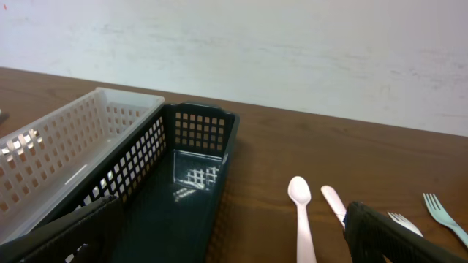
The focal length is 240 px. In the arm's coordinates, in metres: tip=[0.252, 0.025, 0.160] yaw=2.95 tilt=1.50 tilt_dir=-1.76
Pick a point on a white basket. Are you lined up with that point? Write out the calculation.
White basket: pixel (55, 149)
Going straight down, the gripper lands: below the image
Error right in the image ≈ -0.235 m
Error up in the image ≈ 0.198 m
Image right, in the arm's axes = (cos(yaw), sin(yaw)) = (cos(2.95), sin(2.95)) = (-0.982, 0.190)
Image up, in the arm's axes = (-sin(yaw), cos(yaw)) = (-0.190, -0.982)
Move = error right * image right + error up * image up = -0.235 * (-0.982, 0.190) + 0.198 * (-0.190, -0.982) = (0.193, -0.239) m
Target = tip + move = (0.252, 0.025) + (0.193, -0.239) = (0.445, -0.214) m
Length of the move = sqrt(0.193^2 + (-0.239)^2) = 0.307 m
Lined up (within 0.02 m)? 0.307 >= 0.02, so no
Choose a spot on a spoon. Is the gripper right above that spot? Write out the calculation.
Spoon: pixel (297, 188)
Going straight down, the gripper lands: below the image
Error right in the image ≈ 0.103 m
Error up in the image ≈ 0.203 m
Image right, in the arm's axes = (cos(yaw), sin(yaw)) = (cos(2.95), sin(2.95)) = (-0.982, 0.190)
Image up, in the arm's axes = (-sin(yaw), cos(yaw)) = (-0.190, -0.982)
Move = error right * image right + error up * image up = 0.103 * (-0.982, 0.190) + 0.203 * (-0.190, -0.982) = (-0.140, -0.180) m
Target = tip + move = (0.252, 0.025) + (-0.140, -0.180) = (0.112, -0.155) m
Length of the move = sqrt((-0.140)^2 + (-0.180)^2) = 0.228 m
Lined up (within 0.02 m)? 0.228 >= 0.02, so no
